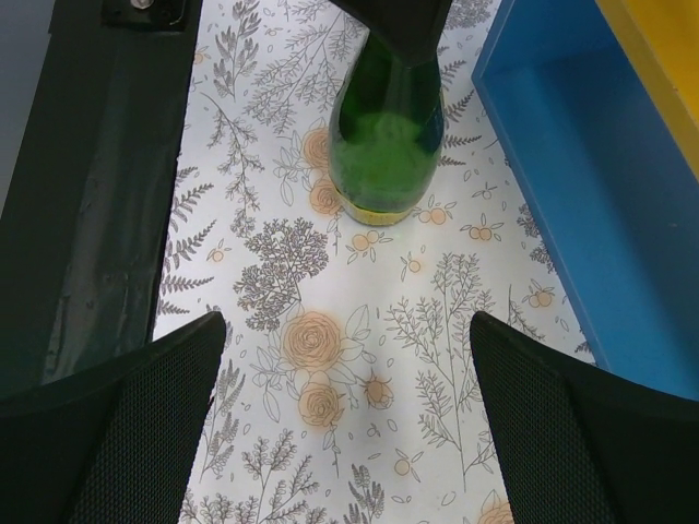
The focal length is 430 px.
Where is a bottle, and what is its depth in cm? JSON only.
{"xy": [387, 120], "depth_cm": 20.8}
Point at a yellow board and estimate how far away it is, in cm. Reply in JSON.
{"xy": [656, 32], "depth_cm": 18.7}
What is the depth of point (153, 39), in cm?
35.8
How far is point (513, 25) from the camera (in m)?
0.288
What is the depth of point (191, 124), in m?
0.334
